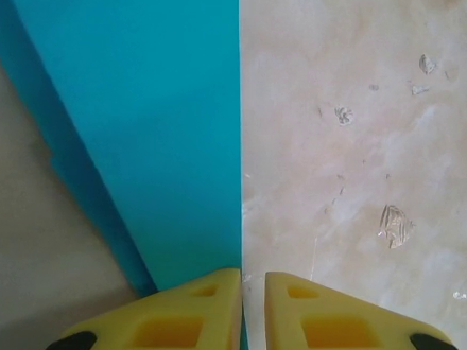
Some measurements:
Relative to the gripper's current aim, how far over and up or down is the paper plane at 128,71? Use centimetres.
=> Translate 2.4 cm to the left and 4.9 cm up.
What's the depth of the paper plane at 128,71 in this frame? Use centimetres.
=> Maybe 7.9 cm.
